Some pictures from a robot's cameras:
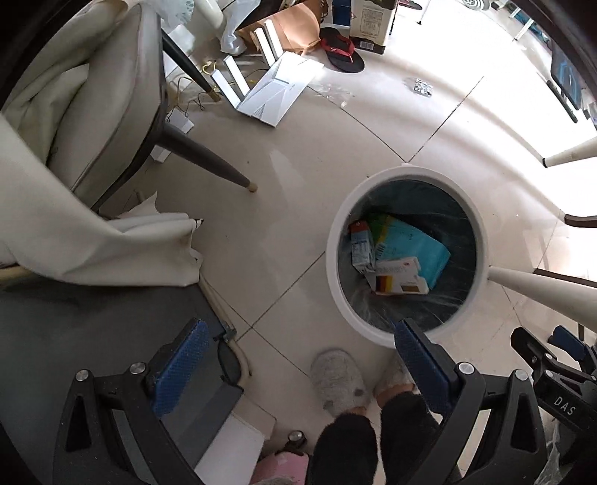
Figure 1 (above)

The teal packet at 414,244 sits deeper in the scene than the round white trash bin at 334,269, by 4 inches.
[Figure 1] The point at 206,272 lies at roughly 23 inches from the camera.
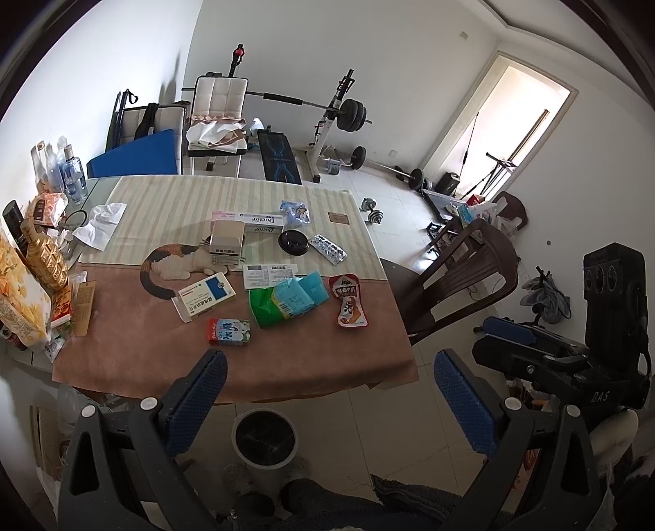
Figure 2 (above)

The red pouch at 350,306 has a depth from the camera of 25 inches.
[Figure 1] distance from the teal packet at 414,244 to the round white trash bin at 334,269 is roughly 8 inches
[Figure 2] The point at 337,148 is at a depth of 103 inches.
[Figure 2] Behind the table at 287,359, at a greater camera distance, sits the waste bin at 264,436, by 15 inches.
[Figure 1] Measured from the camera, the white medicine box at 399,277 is 15 inches away.
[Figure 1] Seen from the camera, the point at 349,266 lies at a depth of 15 inches.
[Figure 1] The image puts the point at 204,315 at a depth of 21 inches.
